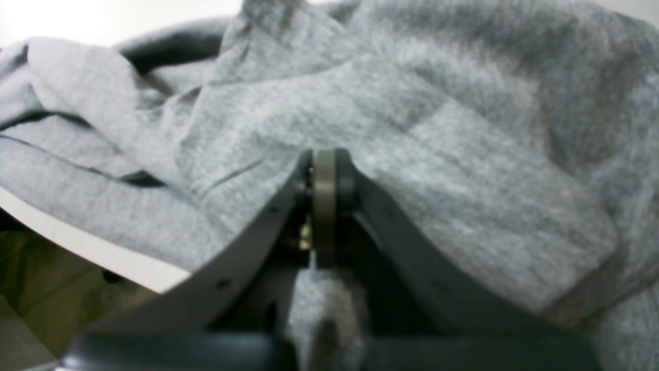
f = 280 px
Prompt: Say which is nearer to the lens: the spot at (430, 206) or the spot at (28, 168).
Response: the spot at (430, 206)

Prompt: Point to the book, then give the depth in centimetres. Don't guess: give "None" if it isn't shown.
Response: None

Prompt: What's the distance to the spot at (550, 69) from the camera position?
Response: 12.9 cm

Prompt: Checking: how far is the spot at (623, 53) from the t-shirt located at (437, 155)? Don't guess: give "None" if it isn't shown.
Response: 8.6 cm

